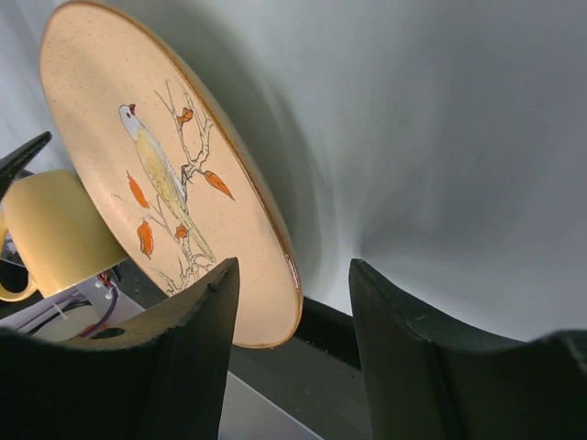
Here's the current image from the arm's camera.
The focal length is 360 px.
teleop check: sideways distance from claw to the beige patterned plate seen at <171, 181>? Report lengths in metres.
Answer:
left 0.070 metres
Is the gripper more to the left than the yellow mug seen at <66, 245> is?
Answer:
no
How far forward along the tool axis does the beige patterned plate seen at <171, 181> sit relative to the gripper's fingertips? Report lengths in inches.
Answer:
2.8 inches
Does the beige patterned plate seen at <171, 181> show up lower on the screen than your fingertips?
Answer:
no
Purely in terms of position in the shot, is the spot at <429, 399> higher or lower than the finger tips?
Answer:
lower
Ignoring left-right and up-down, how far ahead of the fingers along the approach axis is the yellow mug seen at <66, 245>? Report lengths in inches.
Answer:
3.9 inches
